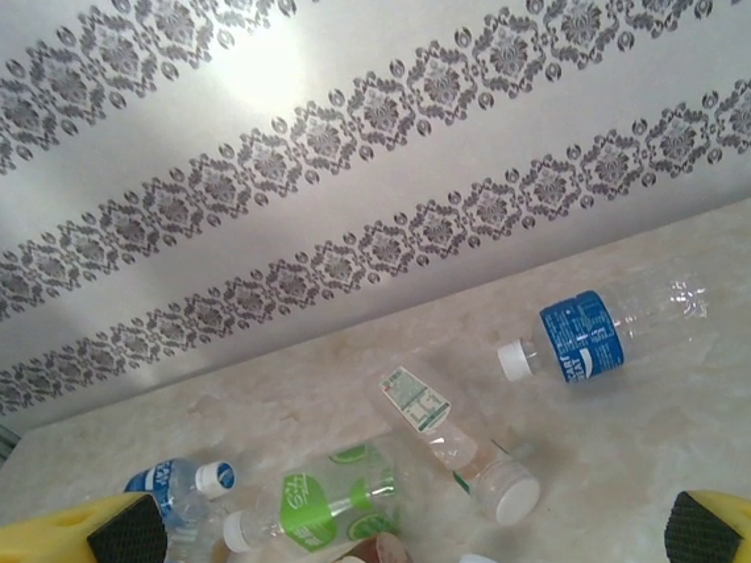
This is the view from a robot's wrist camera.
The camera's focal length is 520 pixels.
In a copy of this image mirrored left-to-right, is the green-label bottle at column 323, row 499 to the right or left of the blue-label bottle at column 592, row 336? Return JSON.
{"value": "right"}
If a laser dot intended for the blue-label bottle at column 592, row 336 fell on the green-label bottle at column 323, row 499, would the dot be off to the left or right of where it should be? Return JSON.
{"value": "left"}
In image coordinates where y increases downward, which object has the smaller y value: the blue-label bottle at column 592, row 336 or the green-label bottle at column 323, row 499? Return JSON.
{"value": "the blue-label bottle"}
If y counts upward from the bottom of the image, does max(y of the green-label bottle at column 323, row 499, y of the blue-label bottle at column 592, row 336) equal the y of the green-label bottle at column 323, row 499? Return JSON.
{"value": "no"}
